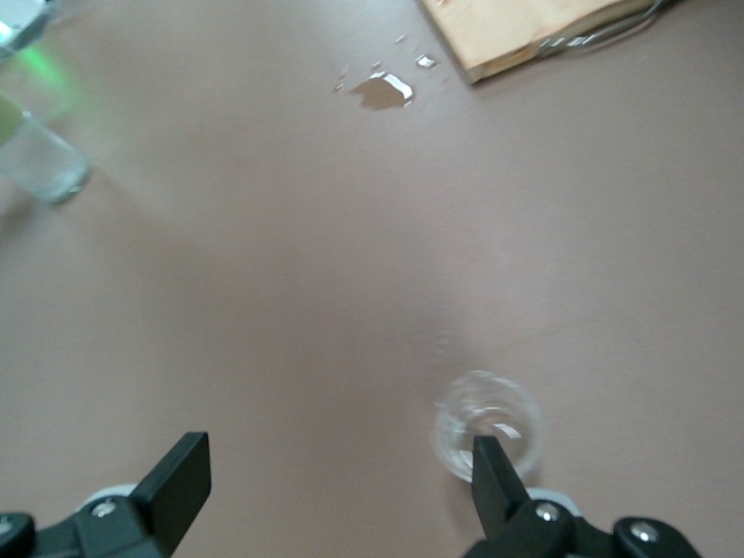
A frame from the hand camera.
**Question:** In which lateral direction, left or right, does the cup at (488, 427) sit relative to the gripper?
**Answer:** Right

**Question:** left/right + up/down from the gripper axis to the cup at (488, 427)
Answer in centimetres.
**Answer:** Right 7.7 cm, down 3.4 cm

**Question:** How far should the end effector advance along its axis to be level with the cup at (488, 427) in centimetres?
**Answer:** Approx. 8.9 cm

